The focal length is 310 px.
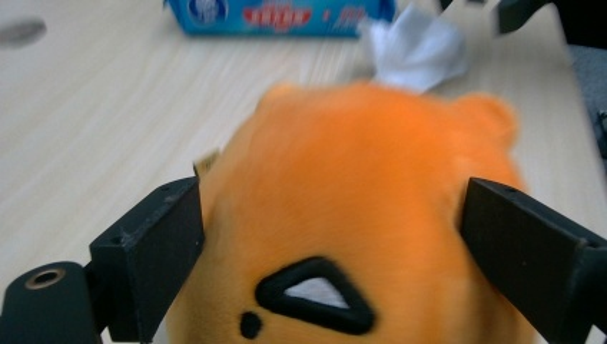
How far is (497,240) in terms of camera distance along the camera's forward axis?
0.272 ft

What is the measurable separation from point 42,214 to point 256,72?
183 mm

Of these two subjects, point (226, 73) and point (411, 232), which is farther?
point (226, 73)

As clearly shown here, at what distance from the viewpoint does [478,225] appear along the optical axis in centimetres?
9.1

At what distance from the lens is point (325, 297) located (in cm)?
8.6

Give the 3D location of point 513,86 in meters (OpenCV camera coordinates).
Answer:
(0.179, -0.073, 0.263)

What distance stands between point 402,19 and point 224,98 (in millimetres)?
149

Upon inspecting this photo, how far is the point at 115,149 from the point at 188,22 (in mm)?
141

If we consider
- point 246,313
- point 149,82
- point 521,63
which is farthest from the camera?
point 521,63

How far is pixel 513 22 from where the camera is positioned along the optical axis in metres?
0.196

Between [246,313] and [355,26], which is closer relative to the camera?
[246,313]

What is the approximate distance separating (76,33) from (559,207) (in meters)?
0.431

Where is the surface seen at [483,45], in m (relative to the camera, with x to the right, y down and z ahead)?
(0.174, -0.123, 0.298)

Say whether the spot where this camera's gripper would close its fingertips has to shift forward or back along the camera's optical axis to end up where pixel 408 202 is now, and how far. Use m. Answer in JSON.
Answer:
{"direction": "back", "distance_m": 0.018}

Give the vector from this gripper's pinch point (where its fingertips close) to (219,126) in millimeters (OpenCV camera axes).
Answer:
(-72, -41, 118)

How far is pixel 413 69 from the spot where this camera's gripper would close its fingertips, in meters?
0.167

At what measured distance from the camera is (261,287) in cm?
8.9

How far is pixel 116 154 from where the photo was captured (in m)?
0.216

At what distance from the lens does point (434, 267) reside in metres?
0.087

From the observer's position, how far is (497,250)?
0.083 m

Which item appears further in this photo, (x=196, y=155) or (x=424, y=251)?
(x=196, y=155)

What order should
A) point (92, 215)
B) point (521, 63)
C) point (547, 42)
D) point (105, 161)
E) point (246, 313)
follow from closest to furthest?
point (246, 313) → point (92, 215) → point (105, 161) → point (521, 63) → point (547, 42)

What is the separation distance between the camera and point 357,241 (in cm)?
9.0

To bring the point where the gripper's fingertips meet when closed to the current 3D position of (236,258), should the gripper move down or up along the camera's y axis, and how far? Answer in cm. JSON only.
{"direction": "down", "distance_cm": 1.9}

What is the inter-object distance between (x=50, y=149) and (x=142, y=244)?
0.216 meters

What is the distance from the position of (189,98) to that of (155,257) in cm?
20.8

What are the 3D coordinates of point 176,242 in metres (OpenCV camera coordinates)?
(-0.032, 0.018, 0.078)
